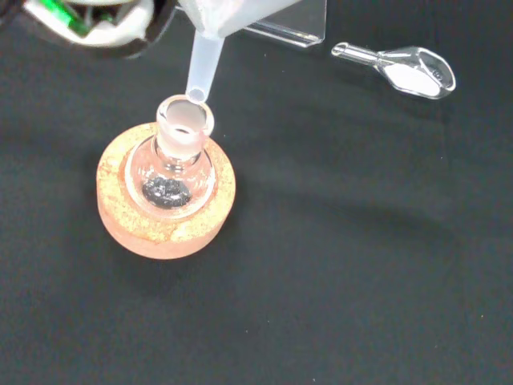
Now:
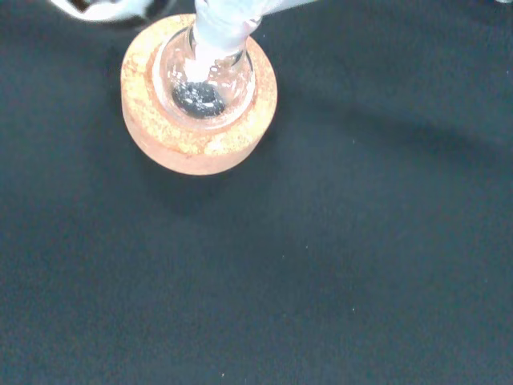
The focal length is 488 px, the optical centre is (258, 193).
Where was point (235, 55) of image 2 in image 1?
[194, 157]
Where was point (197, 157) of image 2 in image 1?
[164, 244]
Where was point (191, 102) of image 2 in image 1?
[160, 195]
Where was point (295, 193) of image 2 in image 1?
[256, 272]
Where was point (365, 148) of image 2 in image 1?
[317, 229]
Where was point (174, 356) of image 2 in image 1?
out of view
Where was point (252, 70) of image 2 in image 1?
[212, 167]
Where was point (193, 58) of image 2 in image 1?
[158, 160]
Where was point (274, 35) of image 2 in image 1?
[233, 135]
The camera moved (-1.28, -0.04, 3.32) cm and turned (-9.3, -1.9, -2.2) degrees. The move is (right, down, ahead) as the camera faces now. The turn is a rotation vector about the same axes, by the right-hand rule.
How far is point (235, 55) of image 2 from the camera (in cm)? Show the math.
Match in image 1: (194, 157)
Lens distortion: small
Corrected for the turn = (194, 157) rotated by (9.3, 1.9, 2.2) degrees = (212, 74)
Shift in x = 212 - 235 = -23 px
Pixels from centre = 212 - 258 = -46 px
Depth = (focal length * move right - pixels from centre * move ahead) / shift = (488 * (-1.28) - (-46) * 3.32) / (-23) = (-624.64 - (-152.72)) / (-23) = -471.92 / (-23) = 20.5 cm
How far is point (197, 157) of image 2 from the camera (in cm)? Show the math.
Match in image 1: (164, 244)
Lens distortion: small
Corrected for the turn = (164, 244) rotated by (9.3, 1.9, 2.2) degrees = (181, 161)
Shift in x = 181 - 197 = -16 px
Pixels from centre = 181 - 258 = -77 px
Depth = (focal length * move right - pixels from centre * move ahead) / shift = (488 * (-1.28) - (-77) * 3.32) / (-16) = (-624.64 - (-255.64)) / (-16) = -369 / (-16) = 23.1 cm
